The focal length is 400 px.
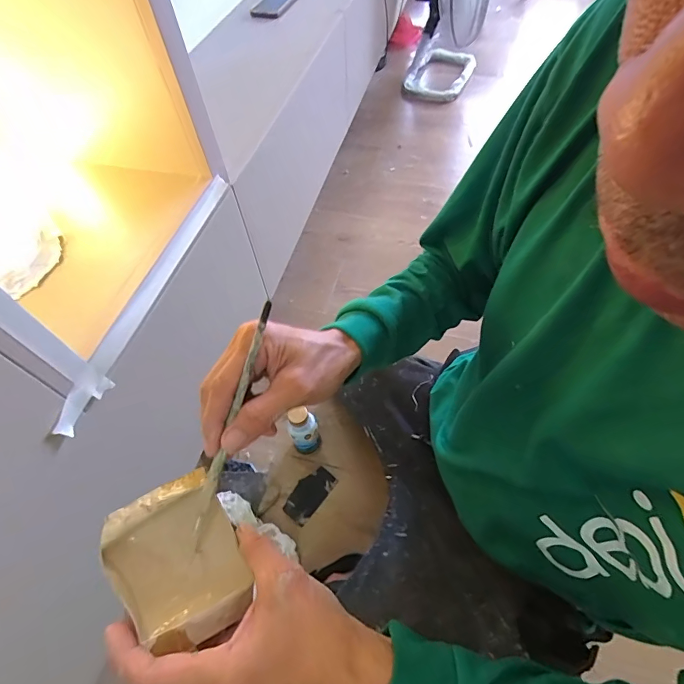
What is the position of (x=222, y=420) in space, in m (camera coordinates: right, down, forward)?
(-0.080, 0.052, 0.270)

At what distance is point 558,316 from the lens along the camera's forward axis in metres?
0.267

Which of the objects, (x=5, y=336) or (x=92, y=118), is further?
(x=92, y=118)

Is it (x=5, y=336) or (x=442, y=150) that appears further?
(x=442, y=150)

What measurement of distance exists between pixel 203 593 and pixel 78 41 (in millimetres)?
636

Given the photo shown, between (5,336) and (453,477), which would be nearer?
(5,336)

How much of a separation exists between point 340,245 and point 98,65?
794 millimetres

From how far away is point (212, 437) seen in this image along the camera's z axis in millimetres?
269

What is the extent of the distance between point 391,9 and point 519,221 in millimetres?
1860

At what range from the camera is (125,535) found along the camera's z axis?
0.282 m

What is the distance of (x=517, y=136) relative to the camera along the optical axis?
11.72 inches

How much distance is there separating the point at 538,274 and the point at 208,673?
316 mm

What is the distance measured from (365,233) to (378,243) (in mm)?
63

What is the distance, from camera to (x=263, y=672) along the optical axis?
0.742 feet

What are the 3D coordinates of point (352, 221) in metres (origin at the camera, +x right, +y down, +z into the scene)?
(0.034, -0.396, 1.324)

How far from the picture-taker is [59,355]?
1.297 ft

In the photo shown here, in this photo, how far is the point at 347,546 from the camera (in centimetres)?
79.5

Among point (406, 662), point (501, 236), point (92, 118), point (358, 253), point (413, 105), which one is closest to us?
point (406, 662)

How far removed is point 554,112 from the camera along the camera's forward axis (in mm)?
247

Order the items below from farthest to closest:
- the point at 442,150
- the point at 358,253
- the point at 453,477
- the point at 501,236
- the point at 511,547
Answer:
the point at 442,150 > the point at 358,253 > the point at 453,477 > the point at 511,547 > the point at 501,236

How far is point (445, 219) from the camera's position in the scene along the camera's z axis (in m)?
0.397

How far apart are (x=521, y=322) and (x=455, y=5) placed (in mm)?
1836

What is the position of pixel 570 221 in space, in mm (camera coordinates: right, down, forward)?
(140, -74, 247)
